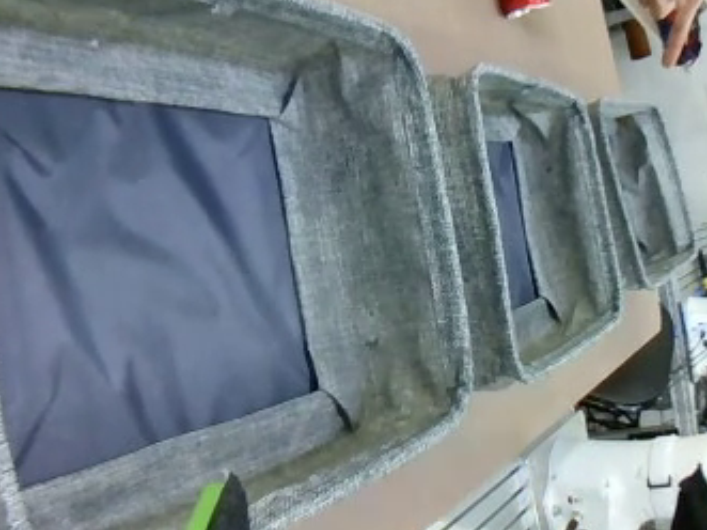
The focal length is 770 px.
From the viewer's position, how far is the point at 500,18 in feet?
2.56

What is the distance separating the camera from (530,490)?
3.244ft

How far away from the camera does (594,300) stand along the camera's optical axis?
28.73 inches

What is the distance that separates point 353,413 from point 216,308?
111 millimetres

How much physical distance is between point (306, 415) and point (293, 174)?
138mm

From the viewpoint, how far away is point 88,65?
1.084 ft

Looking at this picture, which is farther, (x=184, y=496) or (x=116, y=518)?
(x=184, y=496)

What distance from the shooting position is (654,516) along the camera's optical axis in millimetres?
958

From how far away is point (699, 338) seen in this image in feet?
6.37

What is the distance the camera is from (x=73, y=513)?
293mm

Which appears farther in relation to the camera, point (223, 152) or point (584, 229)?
point (584, 229)

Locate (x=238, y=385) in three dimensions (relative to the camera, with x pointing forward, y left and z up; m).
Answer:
(0.389, 0.059, -0.061)

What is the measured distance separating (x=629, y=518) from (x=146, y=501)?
831mm

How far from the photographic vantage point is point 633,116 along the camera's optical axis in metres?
1.00

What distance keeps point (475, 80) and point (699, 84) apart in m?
3.40

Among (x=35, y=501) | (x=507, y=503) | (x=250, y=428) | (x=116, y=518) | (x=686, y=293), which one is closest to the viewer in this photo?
(x=35, y=501)

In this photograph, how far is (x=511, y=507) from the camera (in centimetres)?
93.6

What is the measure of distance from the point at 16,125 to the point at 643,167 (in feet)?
2.92

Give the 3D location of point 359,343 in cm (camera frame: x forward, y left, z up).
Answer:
(45.6, -0.4, -4.6)

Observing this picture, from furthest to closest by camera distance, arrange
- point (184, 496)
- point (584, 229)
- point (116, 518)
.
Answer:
point (584, 229) > point (184, 496) > point (116, 518)

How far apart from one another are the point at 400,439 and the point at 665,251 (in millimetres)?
769

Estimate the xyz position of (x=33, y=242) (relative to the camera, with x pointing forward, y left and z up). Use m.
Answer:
(0.305, 0.134, 0.010)

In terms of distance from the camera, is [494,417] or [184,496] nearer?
[184,496]
